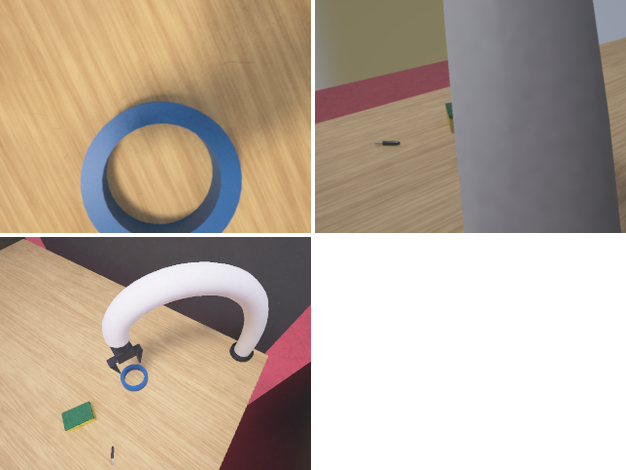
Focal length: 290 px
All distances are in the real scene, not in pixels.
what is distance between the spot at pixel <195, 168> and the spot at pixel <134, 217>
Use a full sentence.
Going straight from the spot at pixel <195, 168> to the spot at pixel <134, 217> covers 5.6 centimeters.
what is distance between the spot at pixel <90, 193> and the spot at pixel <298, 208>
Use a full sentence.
Going straight from the spot at pixel <90, 193> to the spot at pixel <298, 208> covers 15.1 centimeters.
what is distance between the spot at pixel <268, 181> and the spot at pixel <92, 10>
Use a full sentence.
Going straight from the spot at pixel <268, 181> to the spot at pixel <92, 10> covers 17.4 centimeters.
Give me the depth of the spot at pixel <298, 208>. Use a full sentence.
From the viewpoint of this photo, the spot at pixel <298, 208> is 21.6 centimeters away.
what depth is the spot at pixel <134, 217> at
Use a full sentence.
The spot at pixel <134, 217> sits 21.2 centimeters from the camera.
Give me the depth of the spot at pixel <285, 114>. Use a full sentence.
The spot at pixel <285, 114> has a depth from the camera of 21.1 centimeters.
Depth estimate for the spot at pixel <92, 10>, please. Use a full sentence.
From the viewpoint of this photo, the spot at pixel <92, 10> is 20.0 centimeters away.
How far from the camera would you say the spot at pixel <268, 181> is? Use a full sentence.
From the lens, the spot at pixel <268, 181> is about 21.4 centimeters away.
